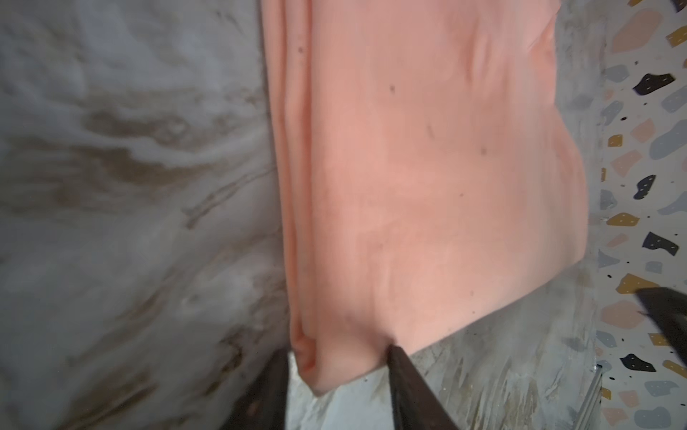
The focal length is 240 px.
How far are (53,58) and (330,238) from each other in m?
0.084

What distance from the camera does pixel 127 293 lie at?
70 millimetres

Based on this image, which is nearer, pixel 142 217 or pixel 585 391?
pixel 142 217

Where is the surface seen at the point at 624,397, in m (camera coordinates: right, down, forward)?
(0.587, 0.329, 0.493)

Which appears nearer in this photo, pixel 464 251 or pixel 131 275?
pixel 131 275

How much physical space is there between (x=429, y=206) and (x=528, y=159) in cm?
11.1

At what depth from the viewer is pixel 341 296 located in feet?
0.276

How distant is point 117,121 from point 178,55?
1.02 inches

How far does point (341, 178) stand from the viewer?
8.4 centimetres

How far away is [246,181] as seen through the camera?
0.285 ft

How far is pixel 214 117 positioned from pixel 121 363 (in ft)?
0.244

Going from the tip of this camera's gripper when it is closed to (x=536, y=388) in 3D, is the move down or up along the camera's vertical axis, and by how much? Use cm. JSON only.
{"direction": "down", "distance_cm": 12.5}

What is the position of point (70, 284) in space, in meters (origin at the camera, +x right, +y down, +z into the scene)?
(-0.070, 0.014, 0.063)

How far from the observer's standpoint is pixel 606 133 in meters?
0.475

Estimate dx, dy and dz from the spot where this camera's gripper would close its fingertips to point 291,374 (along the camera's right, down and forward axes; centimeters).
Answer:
(-1.9, 0.6, 0.6)

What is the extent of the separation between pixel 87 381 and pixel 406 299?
102 millimetres

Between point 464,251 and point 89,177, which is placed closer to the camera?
point 89,177

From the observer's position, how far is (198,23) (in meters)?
0.077

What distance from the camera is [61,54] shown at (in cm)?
6.1

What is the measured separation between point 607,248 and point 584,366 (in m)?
0.234

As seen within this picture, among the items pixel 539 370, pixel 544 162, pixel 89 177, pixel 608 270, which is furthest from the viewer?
pixel 608 270

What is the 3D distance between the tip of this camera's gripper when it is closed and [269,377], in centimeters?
2.8

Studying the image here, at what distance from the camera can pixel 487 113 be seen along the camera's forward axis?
0.129 metres

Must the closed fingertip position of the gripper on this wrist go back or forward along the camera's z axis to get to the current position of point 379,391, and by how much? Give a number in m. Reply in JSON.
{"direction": "forward", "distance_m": 0.035}

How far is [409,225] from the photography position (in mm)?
97

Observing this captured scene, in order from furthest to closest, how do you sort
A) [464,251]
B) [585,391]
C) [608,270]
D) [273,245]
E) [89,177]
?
1. [608,270]
2. [585,391]
3. [464,251]
4. [273,245]
5. [89,177]

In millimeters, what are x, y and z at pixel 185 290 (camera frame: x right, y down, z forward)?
(-49, 19, 78)
